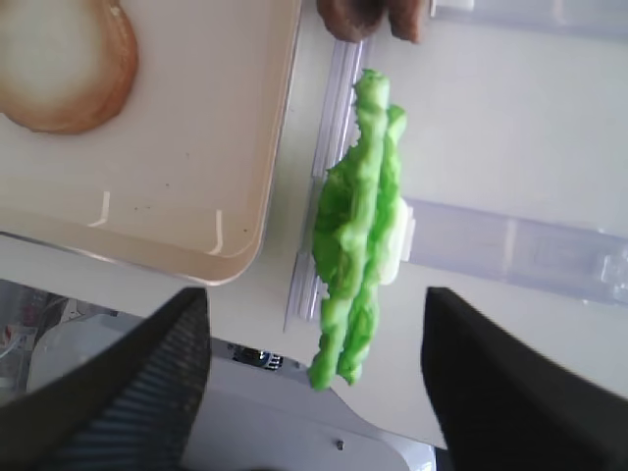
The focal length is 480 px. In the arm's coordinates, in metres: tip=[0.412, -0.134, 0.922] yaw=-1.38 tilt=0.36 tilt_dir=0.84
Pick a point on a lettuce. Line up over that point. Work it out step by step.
Lettuce: at (359, 246)
Spot straight below the gripper: (329, 299)
Error right in the image ≈ 0.009 m
Error up in the image ≈ 0.016 m
Image right, in the arm's axes = (cos(yaw), sin(yaw)) = (cos(-1.38), sin(-1.38)) = (0.190, -0.982)
Image up, in the arm's axes = (-sin(yaw), cos(yaw)) = (0.982, 0.190)
Move = error right * image right + error up * image up = 0.009 * (0.190, -0.982) + 0.016 * (0.982, 0.190) = (0.017, -0.006) m
Goal = tip + move = (0.412, -0.134) + (0.017, -0.006) = (0.429, -0.140) m
Length of the move = sqrt(0.017^2 + (-0.006)^2) = 0.018 m
Lined up before moving (within 0.02 m)? 0.018 < 0.02, so yes
